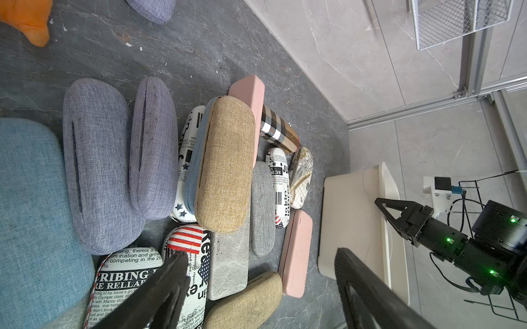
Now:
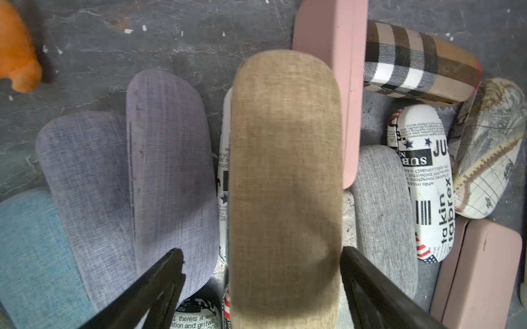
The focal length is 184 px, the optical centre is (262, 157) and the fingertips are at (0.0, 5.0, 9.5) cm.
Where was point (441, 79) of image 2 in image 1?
[286, 138]
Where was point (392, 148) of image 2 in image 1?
[267, 165]
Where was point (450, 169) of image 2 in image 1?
[288, 180]
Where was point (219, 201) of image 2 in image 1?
[180, 167]
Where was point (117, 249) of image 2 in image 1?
[117, 176]
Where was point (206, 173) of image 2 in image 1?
[177, 147]
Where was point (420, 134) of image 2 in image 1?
[278, 160]
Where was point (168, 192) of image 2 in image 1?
[166, 146]
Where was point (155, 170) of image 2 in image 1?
[162, 131]
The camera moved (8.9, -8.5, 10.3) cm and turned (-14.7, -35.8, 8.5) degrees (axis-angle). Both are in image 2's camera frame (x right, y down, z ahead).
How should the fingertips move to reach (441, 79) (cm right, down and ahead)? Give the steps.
In image 1: (286, 138)
Lens distortion: small
With the camera's turn undone = (286, 138) rotated by (14.7, 35.8, -8.5) degrees = (434, 53)
Shift in y = 53 - 79 = -26 px
Pixels from centre = 53 - 157 = -104 px
Depth = (focal length × move down - pixels from centre × move ahead) / shift = (184 × (-8.5) - (-104) × 10.3) / (-26) = (-1564 - (-1071.2)) / (-26) = -492.8 / (-26) = 19.0 cm
Right of the camera ≈ 18.5 cm
Down from the camera ≈ -7.6 cm
From the fingertips = (right, down, depth) - fingertips = (18.5, -7.6, 19.0) - (0.0, 5.0, 9.5) = (18.5, -12.6, 9.5) cm
Between the fingers? no
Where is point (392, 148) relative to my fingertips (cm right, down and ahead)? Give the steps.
In image 1: (267, 165)
Lens distortion: small
With the camera's turn undone = (267, 165) rotated by (14.7, 35.8, -8.5) degrees = (402, 100)
Shift in y = 100 - 148 = -48 px
Pixels from centre = 100 - 157 = -57 px
Depth = (focal length × move down - pixels from centre × move ahead) / shift = (184 × (-8.5) - (-57) × 10.3) / (-48) = (-1564 - (-587.1)) / (-48) = -976.9 / (-48) = 20.4 cm
Right of the camera = (x - centre x) × depth / focal length = (392 - 262) × 20.4 / 184 = 14.4 cm
Down from the camera = (y - centre y) × depth / focal length = (148 - 157) × 20.4 / 184 = -1.0 cm
From the fingertips = (right, down, depth) - fingertips = (14.4, -1.0, 20.4) - (0.0, 5.0, 9.5) = (14.4, -6.0, 10.9) cm
Between the fingers? no
